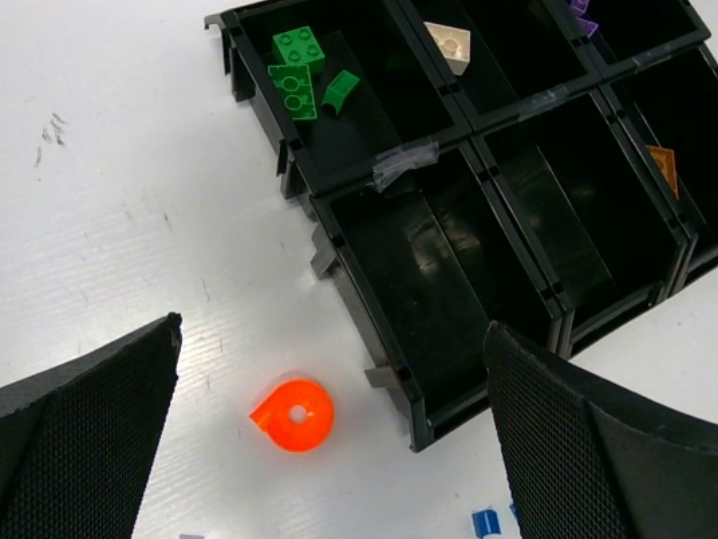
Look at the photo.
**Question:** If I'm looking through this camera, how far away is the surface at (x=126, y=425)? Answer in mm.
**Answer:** around 114 mm

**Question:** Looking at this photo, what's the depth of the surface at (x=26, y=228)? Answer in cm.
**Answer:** around 35.7 cm

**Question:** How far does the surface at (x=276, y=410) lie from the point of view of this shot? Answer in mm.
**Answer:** around 353 mm

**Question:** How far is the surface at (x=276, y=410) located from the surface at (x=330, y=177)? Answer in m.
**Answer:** around 0.159 m

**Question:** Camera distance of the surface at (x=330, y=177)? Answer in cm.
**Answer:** around 32.6 cm

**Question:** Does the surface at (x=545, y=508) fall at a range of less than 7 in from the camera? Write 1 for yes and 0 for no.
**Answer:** 1

